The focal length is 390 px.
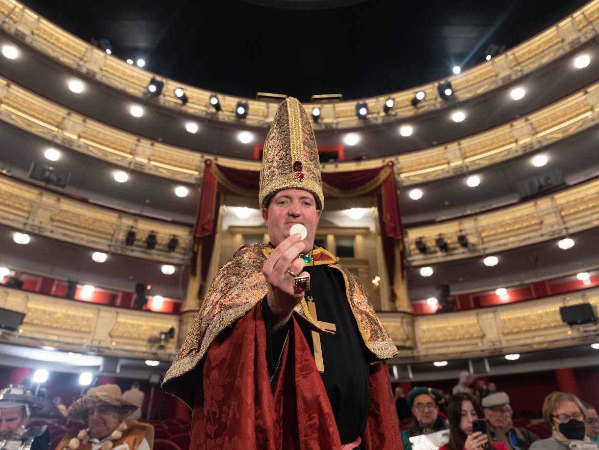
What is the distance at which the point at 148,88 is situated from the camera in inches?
600

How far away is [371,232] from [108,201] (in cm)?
986

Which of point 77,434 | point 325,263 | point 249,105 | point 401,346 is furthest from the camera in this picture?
point 249,105

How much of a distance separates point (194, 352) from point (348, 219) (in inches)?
507

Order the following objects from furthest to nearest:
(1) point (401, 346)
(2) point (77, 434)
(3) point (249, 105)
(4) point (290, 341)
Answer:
(3) point (249, 105) → (1) point (401, 346) → (2) point (77, 434) → (4) point (290, 341)

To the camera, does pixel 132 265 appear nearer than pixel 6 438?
No

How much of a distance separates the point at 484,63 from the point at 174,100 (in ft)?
42.5

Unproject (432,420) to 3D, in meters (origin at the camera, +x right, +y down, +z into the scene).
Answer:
(1.35, 1.97, 3.86)

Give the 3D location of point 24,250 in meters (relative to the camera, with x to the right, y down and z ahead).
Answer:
(-8.45, 0.79, 12.09)

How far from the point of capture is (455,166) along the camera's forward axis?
1407cm

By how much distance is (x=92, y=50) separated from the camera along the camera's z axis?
1514 centimetres

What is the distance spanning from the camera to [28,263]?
40.6 feet

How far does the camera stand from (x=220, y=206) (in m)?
13.4

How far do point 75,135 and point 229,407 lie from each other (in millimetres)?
15005

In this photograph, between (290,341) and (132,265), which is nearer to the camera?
(290,341)

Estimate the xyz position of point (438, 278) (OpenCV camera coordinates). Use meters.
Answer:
(4.97, 1.90, 13.62)

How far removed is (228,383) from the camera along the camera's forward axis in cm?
119

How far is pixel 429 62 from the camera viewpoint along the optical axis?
68.0ft

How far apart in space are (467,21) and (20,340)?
22105 mm

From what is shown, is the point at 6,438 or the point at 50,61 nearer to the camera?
the point at 6,438

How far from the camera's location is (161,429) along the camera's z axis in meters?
5.64

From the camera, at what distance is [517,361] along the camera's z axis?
11.0 m

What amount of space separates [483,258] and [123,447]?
11.8m
